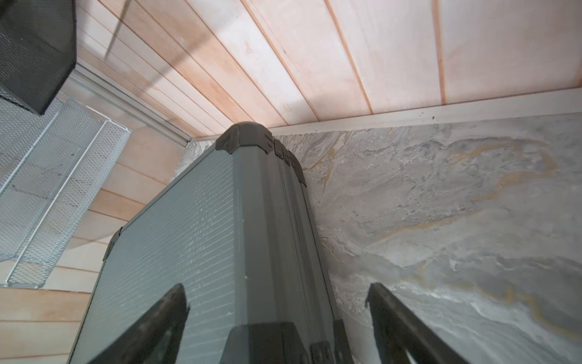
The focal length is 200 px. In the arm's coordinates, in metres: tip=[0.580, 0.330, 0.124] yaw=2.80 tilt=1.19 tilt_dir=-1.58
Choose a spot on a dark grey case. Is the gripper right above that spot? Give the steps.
Dark grey case: pixel (223, 235)
Going straight down, the gripper lands at: (359, 310)
Gap right in the image ≈ -0.046 m
Gap up in the image ≈ 0.036 m
Image right, in the arm's axes = (cos(yaw), sin(yaw)) = (cos(2.80), sin(2.80)) = (-0.942, 0.335)
Image up, in the arm's axes = (-sin(yaw), cos(yaw)) = (-0.335, -0.942)
Move = gap right · image right + gap up · image up = -0.046 · (-0.942, 0.335) + 0.036 · (-0.335, -0.942) = (0.031, -0.049) m
Target = tip + move = (0.580, 0.330) + (0.031, -0.049) = (0.611, 0.281) m
Length of the move = √(0.031² + (-0.049)²) = 0.058 m
Lined up (within 0.02 m)? 0.058 ≥ 0.02, so no
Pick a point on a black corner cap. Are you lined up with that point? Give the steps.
Black corner cap: pixel (247, 133)
Going straight down, the gripper lands at: (359, 310)
Gap right in the image ≈ -0.030 m
Gap up in the image ≈ 0.115 m
Image right, in the arm's axes = (cos(yaw), sin(yaw)) = (cos(2.80), sin(2.80)) = (-0.942, 0.335)
Image up, in the arm's axes = (-sin(yaw), cos(yaw)) = (-0.335, -0.942)
Move = gap right · image right + gap up · image up = -0.030 · (-0.942, 0.335) + 0.115 · (-0.335, -0.942) = (-0.010, -0.118) m
Target = tip + move = (0.580, 0.330) + (-0.010, -0.118) = (0.570, 0.212) m
Length of the move = √((-0.010)² + (-0.118)²) = 0.118 m
Lined up (within 0.02 m)? 0.118 ≥ 0.02, so no
